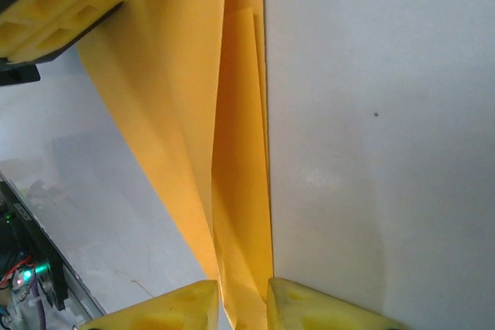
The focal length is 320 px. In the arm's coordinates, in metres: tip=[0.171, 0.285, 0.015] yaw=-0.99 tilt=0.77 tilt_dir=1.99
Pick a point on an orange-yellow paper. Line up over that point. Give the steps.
Orange-yellow paper: pixel (175, 62)
Where the gripper would land: (247, 293)
Offset right in the image ≈ -0.030 m
Offset up in the image ≈ 0.064 m
Image right, in the arm's axes = (cos(yaw), sin(yaw)) = (cos(-0.99), sin(-0.99)) = (0.549, -0.836)
Image up, in the arm's axes = (-sin(yaw), cos(yaw)) = (0.836, 0.549)
Move = offset right × image right + offset up × image up = -0.030 × (0.549, -0.836) + 0.064 × (0.836, 0.549) = (0.037, 0.060) m
Target = tip + move = (0.171, 0.285) + (0.037, 0.060) = (0.208, 0.345) m
Length of the move = √(0.037² + 0.060²) = 0.070 m
Lined up already (within 0.02 m)? 0.070 ≥ 0.02, so no
